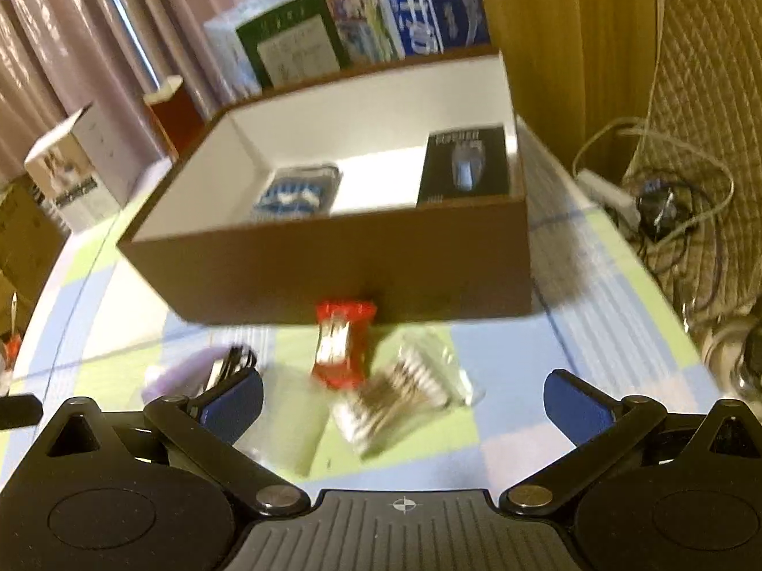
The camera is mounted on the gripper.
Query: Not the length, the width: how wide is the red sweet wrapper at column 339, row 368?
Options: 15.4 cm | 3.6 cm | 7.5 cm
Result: 3.6 cm
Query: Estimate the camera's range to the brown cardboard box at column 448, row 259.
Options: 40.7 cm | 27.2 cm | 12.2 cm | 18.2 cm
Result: 27.2 cm
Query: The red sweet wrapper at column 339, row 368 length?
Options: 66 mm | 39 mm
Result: 66 mm
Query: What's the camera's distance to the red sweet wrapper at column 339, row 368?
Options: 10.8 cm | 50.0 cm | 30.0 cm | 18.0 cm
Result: 30.0 cm
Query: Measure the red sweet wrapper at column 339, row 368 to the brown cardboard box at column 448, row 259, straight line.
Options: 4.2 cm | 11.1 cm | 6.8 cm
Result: 11.1 cm
